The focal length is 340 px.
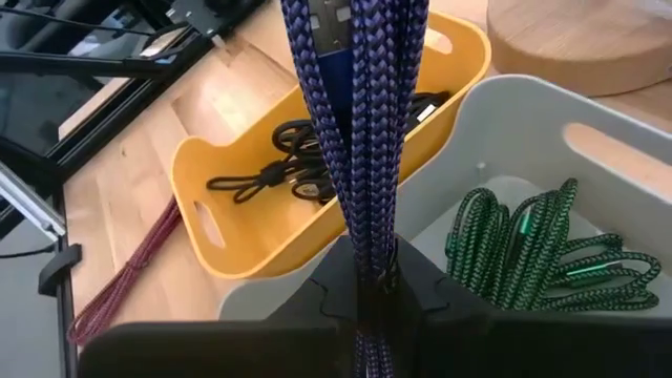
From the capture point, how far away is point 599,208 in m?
0.168

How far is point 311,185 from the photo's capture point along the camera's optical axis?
10.47 inches

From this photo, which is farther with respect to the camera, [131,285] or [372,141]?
[131,285]

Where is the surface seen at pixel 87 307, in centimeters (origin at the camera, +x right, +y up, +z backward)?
(-23.1, -10.9, -31.6)

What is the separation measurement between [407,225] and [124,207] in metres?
0.343

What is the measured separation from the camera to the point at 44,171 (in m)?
0.466

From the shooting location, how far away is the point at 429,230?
218 mm

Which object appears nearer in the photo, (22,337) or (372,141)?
(372,141)

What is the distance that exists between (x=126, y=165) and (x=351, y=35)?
0.463 metres

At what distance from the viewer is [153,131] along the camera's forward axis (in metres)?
0.449

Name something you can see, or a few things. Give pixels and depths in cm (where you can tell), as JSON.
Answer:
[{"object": "blue braided USB cable", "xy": [357, 116]}, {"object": "green braided cable", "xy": [525, 247]}, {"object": "grey bin", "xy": [525, 137], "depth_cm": 17.8}]

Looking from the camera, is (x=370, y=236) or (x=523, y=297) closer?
(x=370, y=236)

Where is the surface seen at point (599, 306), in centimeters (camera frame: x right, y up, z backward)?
(12.4, -5.4, -15.6)

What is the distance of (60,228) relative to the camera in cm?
42.0

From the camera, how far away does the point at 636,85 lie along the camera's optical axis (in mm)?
209

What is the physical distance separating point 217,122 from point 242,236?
0.193 m

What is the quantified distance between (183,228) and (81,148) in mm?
276

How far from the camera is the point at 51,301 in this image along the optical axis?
0.363 m
